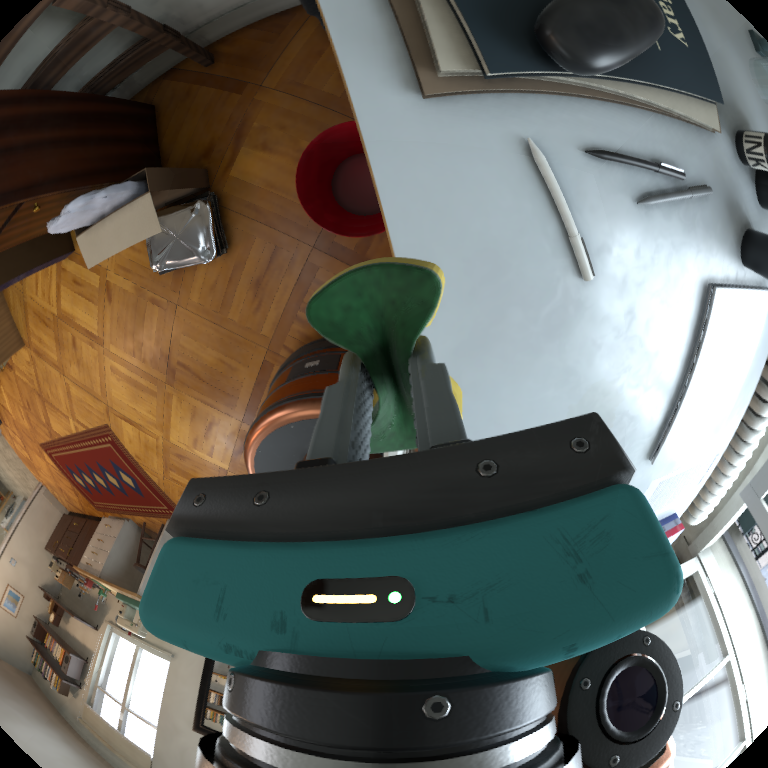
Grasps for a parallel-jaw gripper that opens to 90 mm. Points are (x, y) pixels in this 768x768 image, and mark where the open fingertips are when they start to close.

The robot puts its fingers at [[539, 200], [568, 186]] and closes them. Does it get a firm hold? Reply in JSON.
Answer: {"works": true}

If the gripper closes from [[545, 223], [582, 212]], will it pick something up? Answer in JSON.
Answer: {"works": true}

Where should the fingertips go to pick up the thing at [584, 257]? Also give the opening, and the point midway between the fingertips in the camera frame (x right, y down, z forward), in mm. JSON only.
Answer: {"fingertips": [[549, 218], [574, 205]], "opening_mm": 31, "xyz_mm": [156, -151, 211]}

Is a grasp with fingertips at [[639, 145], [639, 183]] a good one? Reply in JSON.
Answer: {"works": true}

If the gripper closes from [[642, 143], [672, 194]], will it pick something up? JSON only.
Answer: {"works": false, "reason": "blocked"}

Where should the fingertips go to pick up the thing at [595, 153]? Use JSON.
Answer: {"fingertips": [[637, 148], [638, 178]]}

